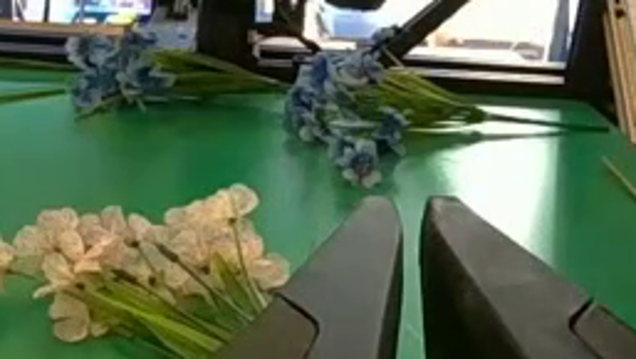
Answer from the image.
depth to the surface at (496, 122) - 71.5 cm
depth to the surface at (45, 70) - 71.6 cm
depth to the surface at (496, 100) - 77.0 cm
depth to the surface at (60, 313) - 9.0 cm
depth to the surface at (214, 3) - 72.9 cm
